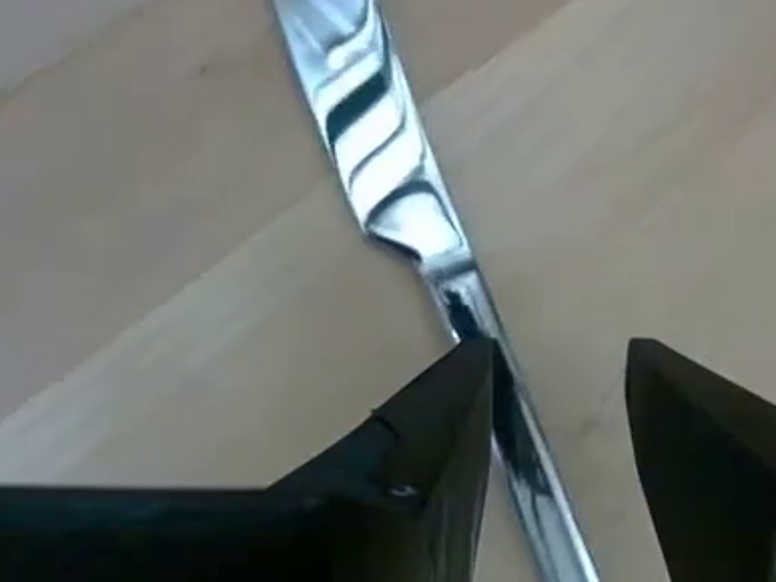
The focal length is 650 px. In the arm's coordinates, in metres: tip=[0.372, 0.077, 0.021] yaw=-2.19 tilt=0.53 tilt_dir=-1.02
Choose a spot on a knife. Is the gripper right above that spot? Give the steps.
Knife: at (345, 65)
Where the gripper would land: (504, 365)
Gap right in the picture ~ -0.033 m
Gap up in the picture ~ 0.060 m
Picture right, in the arm's axes = (cos(yaw), sin(yaw)) = (cos(-2.19), sin(-2.19)) = (-0.580, -0.814)
Picture up, in the arm's axes = (-sin(yaw), cos(yaw)) = (0.814, -0.580)
Move = gap right * picture right + gap up * picture up = -0.033 * (-0.580, -0.814) + 0.060 * (0.814, -0.580) = (0.068, -0.008) m
New position = tip + move = (0.372, 0.077) + (0.068, -0.008) = (0.440, 0.069) m
Length of the move = sqrt(0.068**2 + (-0.008)**2) = 0.068 m
Lined up (within 0.02 m)? 0.068 >= 0.02, so no
